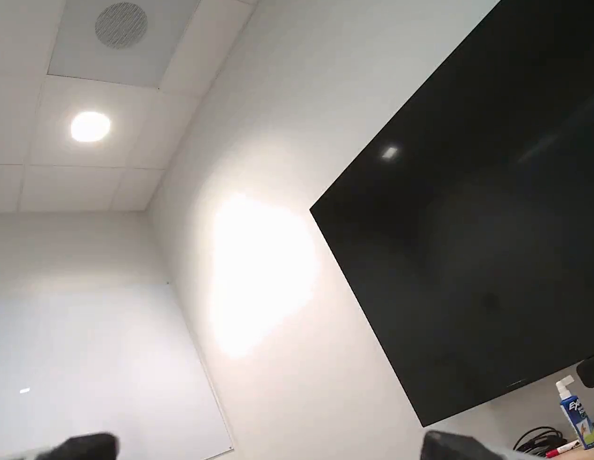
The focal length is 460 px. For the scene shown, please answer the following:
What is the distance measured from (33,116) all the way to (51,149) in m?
0.255

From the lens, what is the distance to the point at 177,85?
8.373 ft

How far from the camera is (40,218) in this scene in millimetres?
2821

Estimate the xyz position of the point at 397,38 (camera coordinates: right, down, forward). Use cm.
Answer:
(36.4, -69.8, 173.8)

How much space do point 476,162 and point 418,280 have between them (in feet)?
1.330

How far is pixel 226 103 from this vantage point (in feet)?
8.301

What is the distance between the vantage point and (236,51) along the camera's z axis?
245.4 cm

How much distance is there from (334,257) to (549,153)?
0.830 m

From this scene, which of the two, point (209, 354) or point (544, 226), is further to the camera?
point (209, 354)

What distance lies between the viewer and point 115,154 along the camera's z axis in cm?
275.6

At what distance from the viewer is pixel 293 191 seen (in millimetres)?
2159

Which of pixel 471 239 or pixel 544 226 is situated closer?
pixel 544 226

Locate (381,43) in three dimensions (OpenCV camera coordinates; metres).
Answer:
(0.317, -0.702, 1.791)

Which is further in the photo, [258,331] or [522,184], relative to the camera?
[258,331]

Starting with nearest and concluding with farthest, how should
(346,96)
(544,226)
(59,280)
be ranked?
(544,226) < (346,96) < (59,280)

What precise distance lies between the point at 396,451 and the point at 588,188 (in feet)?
3.943

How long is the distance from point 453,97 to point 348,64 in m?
0.593

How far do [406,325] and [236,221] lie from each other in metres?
1.216

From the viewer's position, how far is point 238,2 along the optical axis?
2.293m

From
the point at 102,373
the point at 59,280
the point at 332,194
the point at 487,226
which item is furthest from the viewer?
the point at 59,280

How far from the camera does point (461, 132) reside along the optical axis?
4.662 feet

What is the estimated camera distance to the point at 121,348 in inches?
101.50

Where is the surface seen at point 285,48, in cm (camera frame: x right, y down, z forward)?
(-4.7, -83.3, 218.4)
